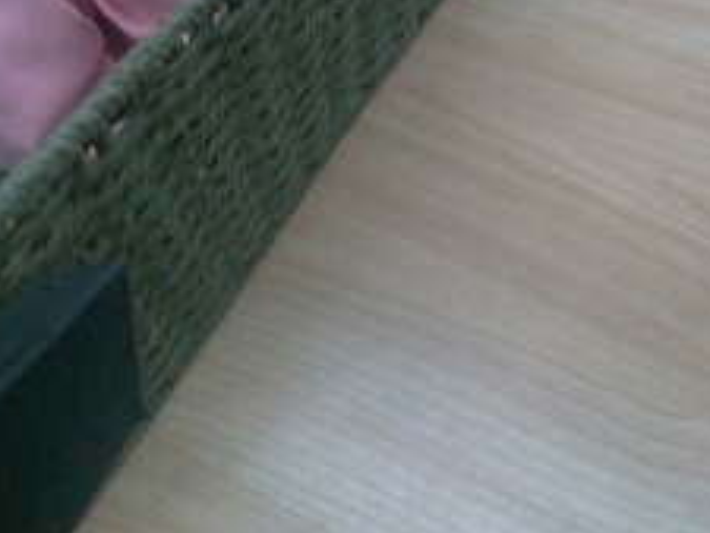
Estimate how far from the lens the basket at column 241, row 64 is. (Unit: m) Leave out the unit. 0.18
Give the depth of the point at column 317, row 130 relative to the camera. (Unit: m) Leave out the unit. 0.26
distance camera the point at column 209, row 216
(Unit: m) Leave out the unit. 0.21
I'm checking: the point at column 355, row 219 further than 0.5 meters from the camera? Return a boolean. false
